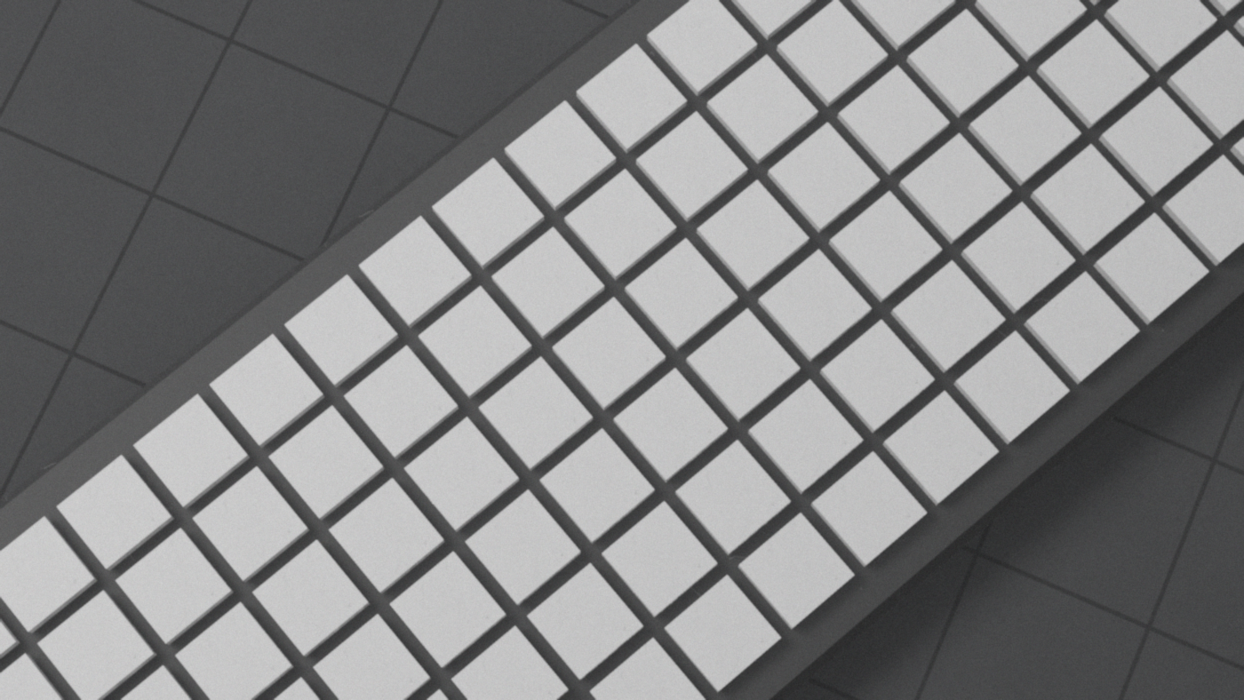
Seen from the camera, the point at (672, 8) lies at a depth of 48 centimetres.
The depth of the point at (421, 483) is 46 centimetres.
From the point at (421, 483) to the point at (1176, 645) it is 16 centimetres.
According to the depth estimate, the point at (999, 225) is 47 centimetres from the camera.
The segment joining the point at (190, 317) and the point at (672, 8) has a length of 12 centimetres.
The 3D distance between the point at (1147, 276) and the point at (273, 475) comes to 18 centimetres.
